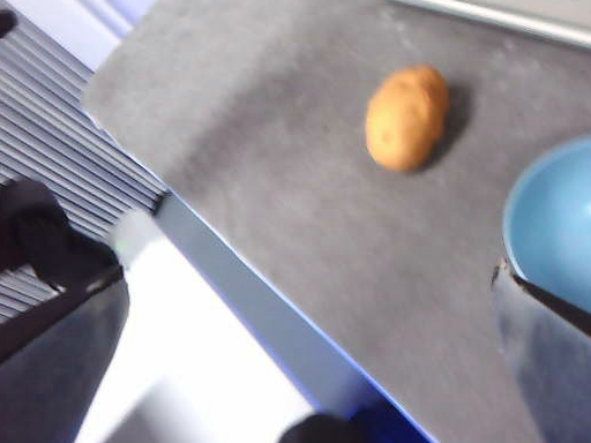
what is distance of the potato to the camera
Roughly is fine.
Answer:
Approximately 42 cm.
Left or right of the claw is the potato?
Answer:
Right.
